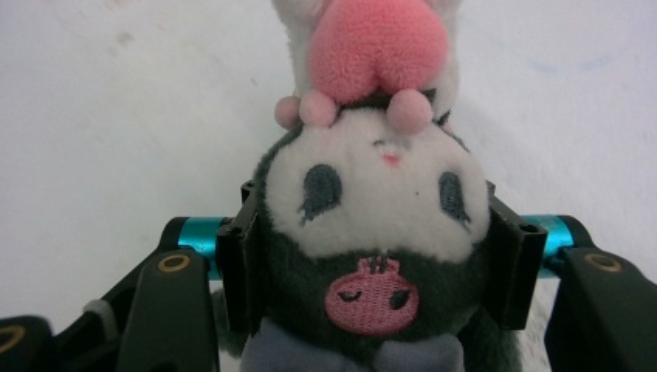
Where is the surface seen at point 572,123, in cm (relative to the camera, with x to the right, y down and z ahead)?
(11.0, -2.8, 14.9)

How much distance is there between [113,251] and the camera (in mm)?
154

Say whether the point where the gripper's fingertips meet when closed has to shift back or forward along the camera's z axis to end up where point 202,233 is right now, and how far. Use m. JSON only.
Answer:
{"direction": "back", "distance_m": 0.034}

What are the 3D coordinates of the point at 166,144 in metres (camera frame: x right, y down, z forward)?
(-0.080, -0.021, 0.167)

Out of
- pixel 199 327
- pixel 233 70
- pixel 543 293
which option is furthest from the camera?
pixel 233 70

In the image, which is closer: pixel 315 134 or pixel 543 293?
pixel 315 134

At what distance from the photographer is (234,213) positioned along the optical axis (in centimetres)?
15.3

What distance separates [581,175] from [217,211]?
0.161m

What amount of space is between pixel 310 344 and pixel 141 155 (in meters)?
0.144

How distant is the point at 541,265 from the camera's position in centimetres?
7.6

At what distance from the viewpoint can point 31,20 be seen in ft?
0.651

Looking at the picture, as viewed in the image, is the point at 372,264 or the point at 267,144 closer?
the point at 372,264

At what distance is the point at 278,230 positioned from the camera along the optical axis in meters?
0.061

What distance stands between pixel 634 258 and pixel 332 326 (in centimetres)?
14.0

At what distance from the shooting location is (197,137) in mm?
166

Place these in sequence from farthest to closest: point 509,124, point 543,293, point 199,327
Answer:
1. point 509,124
2. point 543,293
3. point 199,327

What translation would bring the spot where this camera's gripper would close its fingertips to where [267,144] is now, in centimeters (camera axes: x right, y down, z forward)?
(-3.8, -2.8, 4.9)

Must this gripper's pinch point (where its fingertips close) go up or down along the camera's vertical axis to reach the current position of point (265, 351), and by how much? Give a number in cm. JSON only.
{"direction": "down", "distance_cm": 2.3}

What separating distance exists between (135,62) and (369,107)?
6.77 inches

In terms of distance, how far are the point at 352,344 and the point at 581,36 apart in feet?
0.606

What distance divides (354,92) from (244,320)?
0.167ft

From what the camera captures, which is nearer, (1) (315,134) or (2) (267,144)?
(1) (315,134)

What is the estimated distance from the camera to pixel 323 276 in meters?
0.058

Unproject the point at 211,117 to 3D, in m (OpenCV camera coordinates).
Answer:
(-0.058, -0.035, 0.169)

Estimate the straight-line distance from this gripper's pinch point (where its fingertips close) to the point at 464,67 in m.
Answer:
0.101

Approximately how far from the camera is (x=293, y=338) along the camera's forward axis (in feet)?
0.208

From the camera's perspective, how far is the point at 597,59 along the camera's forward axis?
0.514 ft
